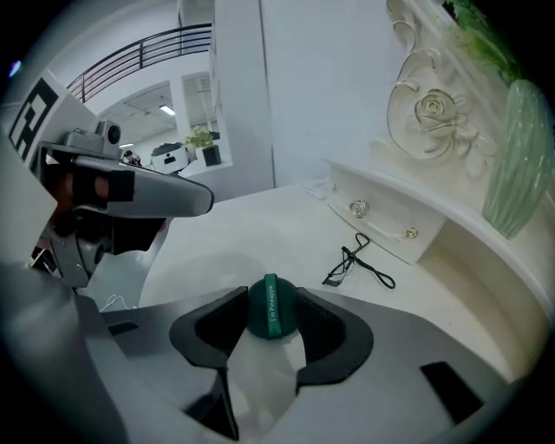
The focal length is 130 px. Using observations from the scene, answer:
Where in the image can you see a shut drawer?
(383, 216)

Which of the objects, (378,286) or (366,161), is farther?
(366,161)

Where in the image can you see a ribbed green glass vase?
(513,166)

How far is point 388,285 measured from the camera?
103 mm

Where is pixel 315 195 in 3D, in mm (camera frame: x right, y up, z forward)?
(85, 62, 274)

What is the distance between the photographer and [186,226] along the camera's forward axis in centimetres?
22.0

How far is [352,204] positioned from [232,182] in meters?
0.728

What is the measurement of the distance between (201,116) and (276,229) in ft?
14.459

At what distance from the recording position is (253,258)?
153 millimetres

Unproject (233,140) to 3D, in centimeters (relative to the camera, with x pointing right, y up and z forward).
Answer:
(-23.0, 45.3, 62.3)

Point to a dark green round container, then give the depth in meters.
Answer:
(270,311), 0.087 meters

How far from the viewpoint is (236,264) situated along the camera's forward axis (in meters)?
0.147

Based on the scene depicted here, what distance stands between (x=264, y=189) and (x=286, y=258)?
761mm

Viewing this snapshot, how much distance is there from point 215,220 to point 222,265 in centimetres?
10.9

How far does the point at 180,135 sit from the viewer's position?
6.052 ft

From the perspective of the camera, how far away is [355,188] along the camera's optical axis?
0.158 metres

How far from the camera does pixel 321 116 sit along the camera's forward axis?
0.336 meters

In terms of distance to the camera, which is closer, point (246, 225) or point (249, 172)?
point (246, 225)

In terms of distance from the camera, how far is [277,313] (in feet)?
0.294

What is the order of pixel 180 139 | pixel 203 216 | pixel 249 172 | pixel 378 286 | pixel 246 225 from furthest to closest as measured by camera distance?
pixel 180 139 → pixel 249 172 → pixel 203 216 → pixel 246 225 → pixel 378 286
